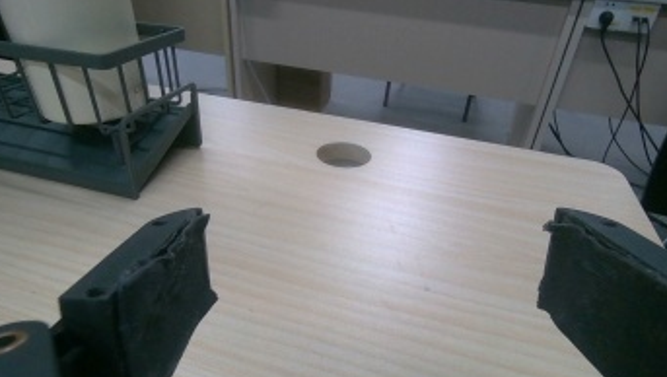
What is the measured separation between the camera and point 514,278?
262mm

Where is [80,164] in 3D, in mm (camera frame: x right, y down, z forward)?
(-192, -18, 322)

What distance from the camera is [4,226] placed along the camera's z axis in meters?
0.278

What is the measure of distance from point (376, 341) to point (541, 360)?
0.085m

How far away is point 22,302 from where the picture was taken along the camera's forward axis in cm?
22.5

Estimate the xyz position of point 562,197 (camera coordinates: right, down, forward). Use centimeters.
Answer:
(19.2, 0.7, 35.1)

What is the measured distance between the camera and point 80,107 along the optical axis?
29.8cm

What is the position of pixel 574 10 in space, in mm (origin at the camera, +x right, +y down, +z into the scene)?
(742, -547, 1301)

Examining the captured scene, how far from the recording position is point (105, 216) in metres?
0.293

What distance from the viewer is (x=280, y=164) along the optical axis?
1.225ft

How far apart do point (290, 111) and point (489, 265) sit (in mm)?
287

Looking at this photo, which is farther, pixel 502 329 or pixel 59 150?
pixel 59 150

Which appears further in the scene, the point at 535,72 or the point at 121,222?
the point at 535,72

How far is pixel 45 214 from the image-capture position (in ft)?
0.954

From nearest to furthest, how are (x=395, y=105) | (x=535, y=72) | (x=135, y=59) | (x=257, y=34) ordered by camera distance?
(x=135, y=59) → (x=535, y=72) → (x=257, y=34) → (x=395, y=105)

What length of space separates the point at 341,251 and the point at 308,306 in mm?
52

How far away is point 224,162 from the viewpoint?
1.213ft

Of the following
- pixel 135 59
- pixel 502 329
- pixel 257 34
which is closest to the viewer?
pixel 502 329

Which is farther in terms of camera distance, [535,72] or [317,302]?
[535,72]

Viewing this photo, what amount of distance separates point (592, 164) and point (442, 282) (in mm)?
254

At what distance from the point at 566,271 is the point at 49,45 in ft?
1.042

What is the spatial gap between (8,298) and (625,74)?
64.40 inches

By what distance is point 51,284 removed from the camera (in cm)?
23.7
